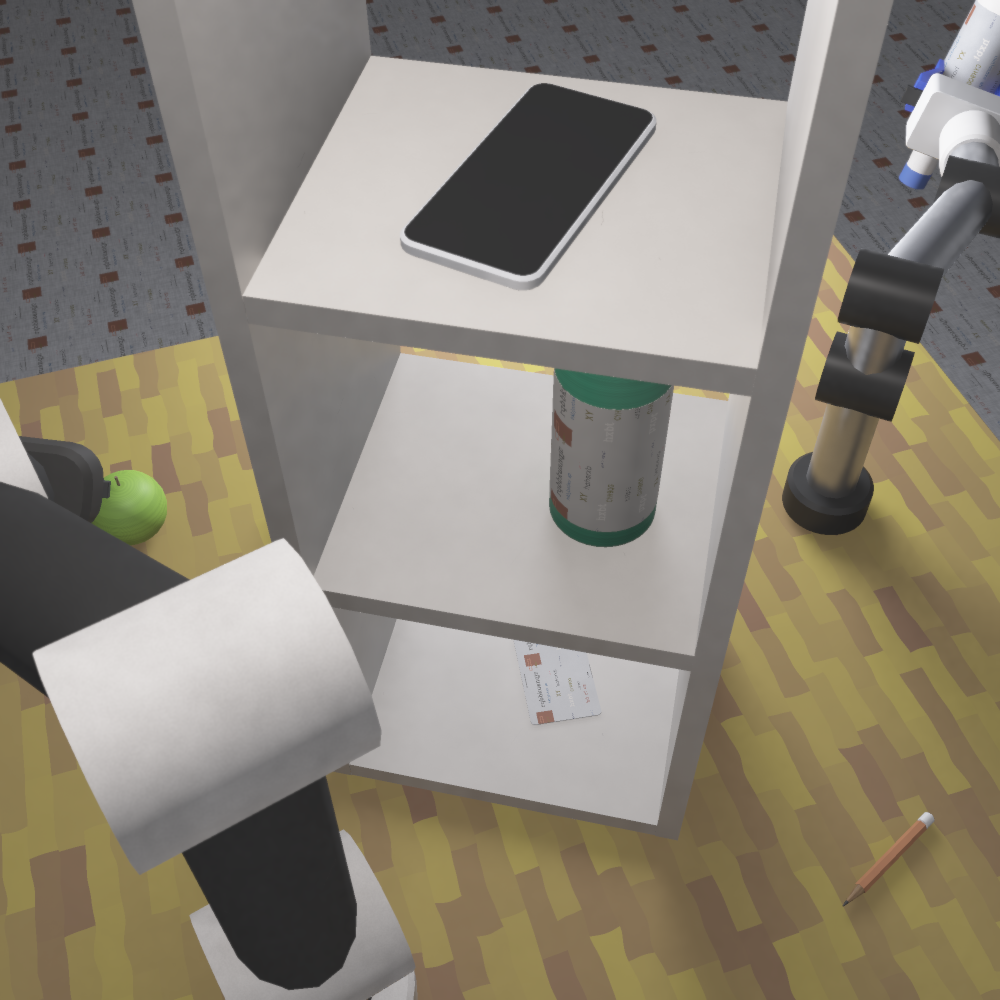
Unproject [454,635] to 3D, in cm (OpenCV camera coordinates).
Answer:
(-3.6, 10.7, 93.8)

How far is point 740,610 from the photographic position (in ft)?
3.185

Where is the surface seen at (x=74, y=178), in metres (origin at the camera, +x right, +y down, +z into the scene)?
(-0.931, -0.703, 2.602)

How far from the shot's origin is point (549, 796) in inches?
33.49

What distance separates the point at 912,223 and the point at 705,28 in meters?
0.860

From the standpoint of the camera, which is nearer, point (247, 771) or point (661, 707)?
point (247, 771)

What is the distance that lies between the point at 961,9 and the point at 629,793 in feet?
9.305

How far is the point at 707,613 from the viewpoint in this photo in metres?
0.630

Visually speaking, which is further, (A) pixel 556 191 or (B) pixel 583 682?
(B) pixel 583 682

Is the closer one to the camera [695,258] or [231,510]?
[695,258]

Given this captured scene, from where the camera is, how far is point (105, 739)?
401mm

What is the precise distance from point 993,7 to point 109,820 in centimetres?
112.9

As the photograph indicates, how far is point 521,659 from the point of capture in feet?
3.027

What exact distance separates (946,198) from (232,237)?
2.170 feet

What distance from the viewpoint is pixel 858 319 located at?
86.1 centimetres

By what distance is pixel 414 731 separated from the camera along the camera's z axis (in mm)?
885

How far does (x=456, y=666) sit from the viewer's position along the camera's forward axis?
92.0 cm
